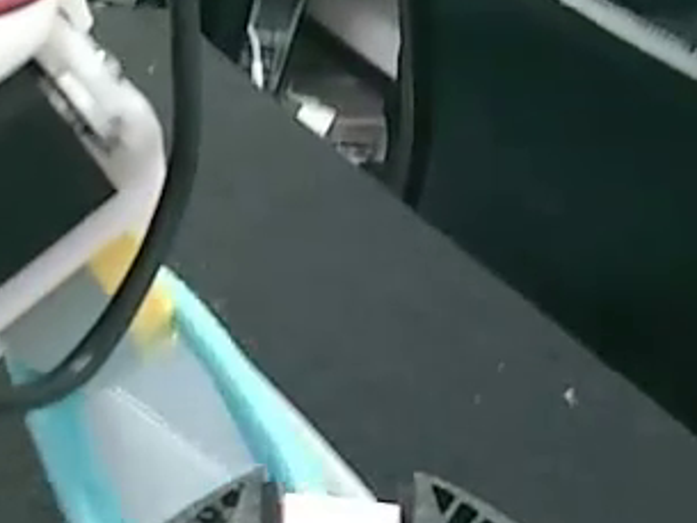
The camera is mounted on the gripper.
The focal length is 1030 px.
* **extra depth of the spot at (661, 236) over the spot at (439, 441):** 226 millimetres
